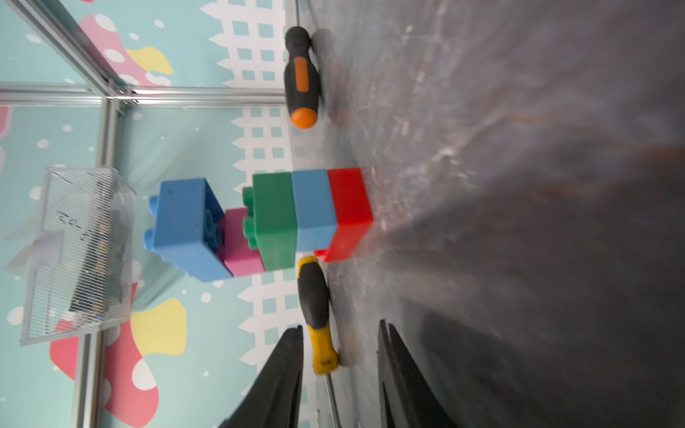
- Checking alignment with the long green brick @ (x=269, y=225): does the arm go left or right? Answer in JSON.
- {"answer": "left"}
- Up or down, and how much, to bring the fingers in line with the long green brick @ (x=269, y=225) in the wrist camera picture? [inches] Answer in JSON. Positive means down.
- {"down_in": -1.2}
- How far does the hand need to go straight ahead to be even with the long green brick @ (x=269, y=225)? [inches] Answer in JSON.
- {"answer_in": 1.3}
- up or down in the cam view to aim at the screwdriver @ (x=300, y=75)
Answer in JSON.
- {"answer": "up"}
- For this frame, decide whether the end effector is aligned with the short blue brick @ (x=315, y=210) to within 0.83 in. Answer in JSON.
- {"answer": false}
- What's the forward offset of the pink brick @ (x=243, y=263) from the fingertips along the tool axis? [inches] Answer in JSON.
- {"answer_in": 1.6}
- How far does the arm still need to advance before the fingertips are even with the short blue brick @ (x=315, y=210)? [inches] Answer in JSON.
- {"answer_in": 1.7}
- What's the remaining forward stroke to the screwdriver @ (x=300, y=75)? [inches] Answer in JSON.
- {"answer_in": 6.5}
